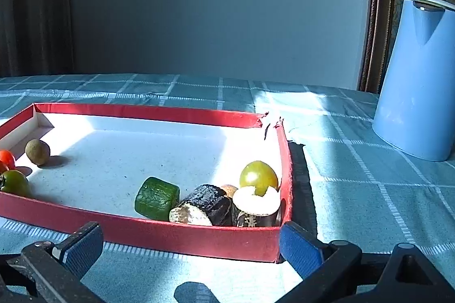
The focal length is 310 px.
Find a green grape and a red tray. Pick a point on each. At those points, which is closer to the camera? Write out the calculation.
Green grape: at (259, 177), depth ≈ 24.6 cm
Red tray: at (154, 240), depth ≈ 20.3 cm
Comparison: 20.3 < 24.6
Answer: red tray
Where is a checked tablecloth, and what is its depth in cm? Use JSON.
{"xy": [378, 207], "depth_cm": 25.2}
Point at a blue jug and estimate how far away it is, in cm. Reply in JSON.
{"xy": [422, 78], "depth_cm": 32.0}
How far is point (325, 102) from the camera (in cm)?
52.2
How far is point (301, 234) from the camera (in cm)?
11.3
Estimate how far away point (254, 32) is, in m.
1.02
